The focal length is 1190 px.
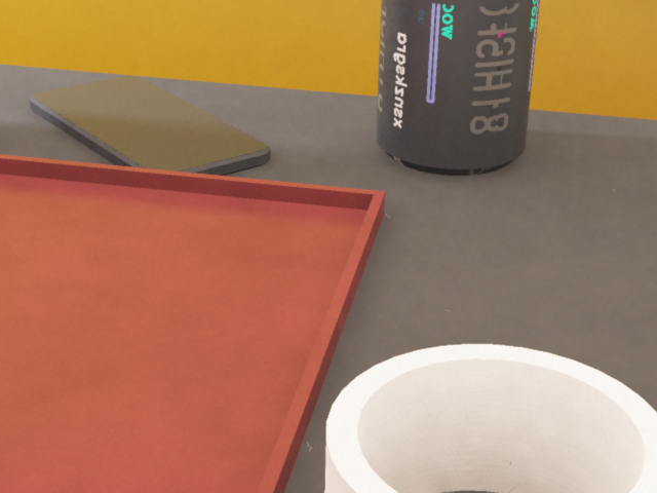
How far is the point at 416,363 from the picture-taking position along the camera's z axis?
1.133 feet

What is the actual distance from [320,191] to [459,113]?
0.082 meters

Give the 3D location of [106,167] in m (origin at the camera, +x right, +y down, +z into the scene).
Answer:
(-0.105, -0.037, 0.566)

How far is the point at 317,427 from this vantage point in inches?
15.68

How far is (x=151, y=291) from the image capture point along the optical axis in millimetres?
475

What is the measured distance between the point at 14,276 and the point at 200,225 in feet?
0.284

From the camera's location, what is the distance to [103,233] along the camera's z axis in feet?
1.709

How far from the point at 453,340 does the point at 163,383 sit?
11.1cm

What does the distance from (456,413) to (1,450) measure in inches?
5.67

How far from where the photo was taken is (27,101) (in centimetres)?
67.9

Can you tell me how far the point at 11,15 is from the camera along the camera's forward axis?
103.1cm

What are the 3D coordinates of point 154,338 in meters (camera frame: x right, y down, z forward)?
(-0.064, 0.034, 0.443)

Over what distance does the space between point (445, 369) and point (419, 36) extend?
256 millimetres

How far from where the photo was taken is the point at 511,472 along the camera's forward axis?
1.195 feet

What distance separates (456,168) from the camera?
588mm

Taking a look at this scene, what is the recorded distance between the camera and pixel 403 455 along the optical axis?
13.96 inches

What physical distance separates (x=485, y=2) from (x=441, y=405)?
0.258 m

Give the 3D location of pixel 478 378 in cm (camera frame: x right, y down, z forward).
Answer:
(4.5, 3.9, 35.1)
